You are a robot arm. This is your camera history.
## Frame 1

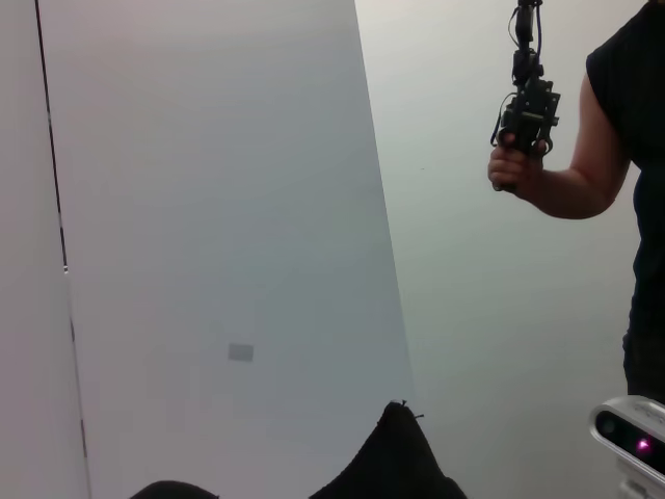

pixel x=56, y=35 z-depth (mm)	834
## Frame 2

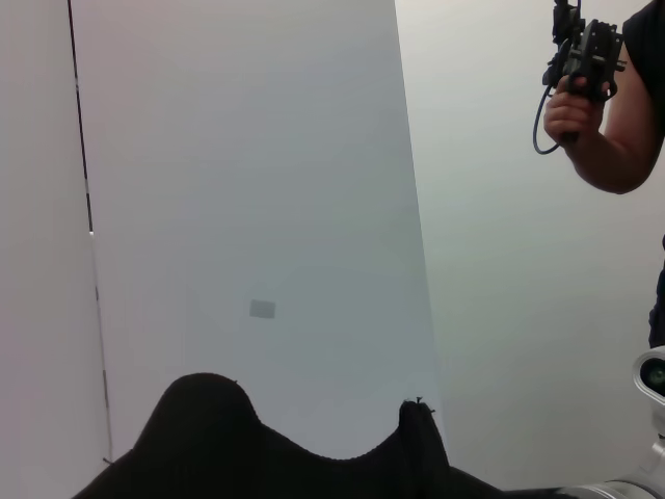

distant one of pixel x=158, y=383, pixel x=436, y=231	pixel x=436, y=231
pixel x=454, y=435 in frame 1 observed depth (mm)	1935
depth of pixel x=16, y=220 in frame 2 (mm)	655
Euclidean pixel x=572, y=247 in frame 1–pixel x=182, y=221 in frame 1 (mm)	1492
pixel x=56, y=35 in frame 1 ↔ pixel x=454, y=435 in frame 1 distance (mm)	1571
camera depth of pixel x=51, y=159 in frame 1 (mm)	815
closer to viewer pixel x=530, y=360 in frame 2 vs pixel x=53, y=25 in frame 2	pixel x=53, y=25 in frame 2
